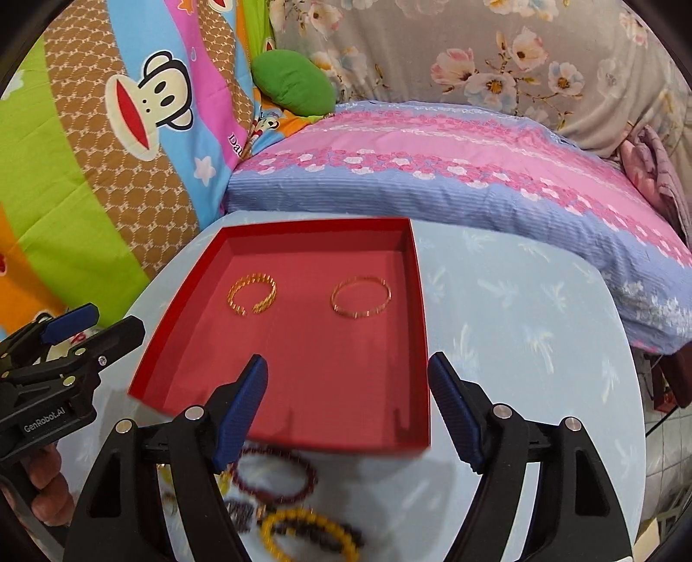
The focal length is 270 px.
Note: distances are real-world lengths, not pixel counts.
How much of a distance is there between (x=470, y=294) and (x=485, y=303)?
19 mm

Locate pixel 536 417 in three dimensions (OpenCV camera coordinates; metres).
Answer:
(0.159, 0.106, 0.164)

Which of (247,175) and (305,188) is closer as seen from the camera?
(305,188)

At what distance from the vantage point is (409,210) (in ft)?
1.322

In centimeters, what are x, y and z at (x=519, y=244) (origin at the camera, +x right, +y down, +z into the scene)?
(24.0, -6.5, 31.6)

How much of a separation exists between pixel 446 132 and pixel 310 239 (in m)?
0.574

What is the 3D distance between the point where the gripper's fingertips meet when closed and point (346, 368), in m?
0.098

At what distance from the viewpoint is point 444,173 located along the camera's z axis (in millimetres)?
408

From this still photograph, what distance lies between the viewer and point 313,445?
0.135 metres

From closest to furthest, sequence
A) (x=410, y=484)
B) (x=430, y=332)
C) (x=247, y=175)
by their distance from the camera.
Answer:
(x=410, y=484) → (x=430, y=332) → (x=247, y=175)

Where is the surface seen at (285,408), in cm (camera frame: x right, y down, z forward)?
(-5.1, 9.6, 20.1)

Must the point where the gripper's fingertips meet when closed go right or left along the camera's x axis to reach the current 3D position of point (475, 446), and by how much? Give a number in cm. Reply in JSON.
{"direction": "right", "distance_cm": 3.7}

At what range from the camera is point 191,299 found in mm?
261

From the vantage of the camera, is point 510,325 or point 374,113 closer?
point 510,325

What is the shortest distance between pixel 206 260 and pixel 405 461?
0.292 meters

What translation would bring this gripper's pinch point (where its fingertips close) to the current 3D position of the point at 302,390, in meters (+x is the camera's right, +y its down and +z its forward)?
(-0.038, 0.046, 0.082)

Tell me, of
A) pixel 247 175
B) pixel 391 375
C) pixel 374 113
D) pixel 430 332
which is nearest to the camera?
pixel 391 375

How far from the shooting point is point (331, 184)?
42.3cm

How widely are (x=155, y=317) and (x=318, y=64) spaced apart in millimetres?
1053

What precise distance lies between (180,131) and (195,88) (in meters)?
0.124

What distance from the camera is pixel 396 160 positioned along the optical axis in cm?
46.0

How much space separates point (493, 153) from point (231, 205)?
0.598 m

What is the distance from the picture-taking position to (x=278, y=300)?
0.935 ft

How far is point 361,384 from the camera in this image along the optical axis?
0.691ft

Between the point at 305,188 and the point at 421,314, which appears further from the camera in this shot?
the point at 305,188

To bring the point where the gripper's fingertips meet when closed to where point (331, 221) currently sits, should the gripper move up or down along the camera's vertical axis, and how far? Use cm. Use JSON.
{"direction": "up", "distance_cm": 11.7}

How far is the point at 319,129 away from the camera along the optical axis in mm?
680
